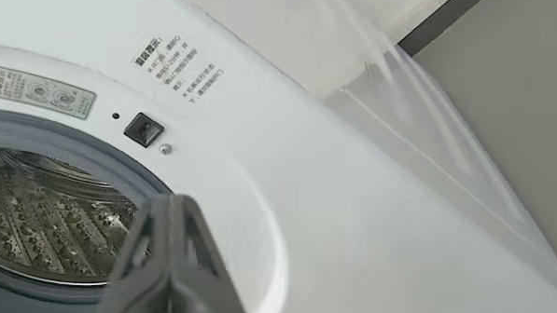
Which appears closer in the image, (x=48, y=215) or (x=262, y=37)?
(x=262, y=37)

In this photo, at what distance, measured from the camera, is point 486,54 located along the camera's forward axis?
0.847 m

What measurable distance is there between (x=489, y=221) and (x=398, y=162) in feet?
0.437

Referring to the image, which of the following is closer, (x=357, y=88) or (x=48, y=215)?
(x=357, y=88)

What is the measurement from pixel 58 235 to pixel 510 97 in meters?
0.750

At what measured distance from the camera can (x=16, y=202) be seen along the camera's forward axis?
73.9 centimetres

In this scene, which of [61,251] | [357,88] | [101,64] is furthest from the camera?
[61,251]

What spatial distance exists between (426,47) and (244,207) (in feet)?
2.331

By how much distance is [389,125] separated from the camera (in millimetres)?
401

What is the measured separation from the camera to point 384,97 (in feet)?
1.535

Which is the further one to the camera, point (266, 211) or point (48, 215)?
point (48, 215)

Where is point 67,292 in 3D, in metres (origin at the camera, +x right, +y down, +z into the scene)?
(-0.279, 0.182, 0.563)

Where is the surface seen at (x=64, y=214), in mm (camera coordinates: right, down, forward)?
(-392, 106, 787)

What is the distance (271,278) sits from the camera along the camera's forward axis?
0.435m

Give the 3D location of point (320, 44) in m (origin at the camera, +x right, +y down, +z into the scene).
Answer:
(0.033, -0.097, 0.420)

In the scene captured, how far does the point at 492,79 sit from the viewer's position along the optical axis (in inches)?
31.85

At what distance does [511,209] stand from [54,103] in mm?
492

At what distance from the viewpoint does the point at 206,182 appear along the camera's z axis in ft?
1.177

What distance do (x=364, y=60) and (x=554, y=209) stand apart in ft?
0.976

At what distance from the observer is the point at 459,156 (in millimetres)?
547

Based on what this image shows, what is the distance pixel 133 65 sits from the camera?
10.61 inches

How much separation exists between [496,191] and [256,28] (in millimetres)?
381

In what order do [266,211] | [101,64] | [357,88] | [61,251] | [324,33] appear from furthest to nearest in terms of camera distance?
[61,251] → [324,33] → [357,88] → [266,211] → [101,64]
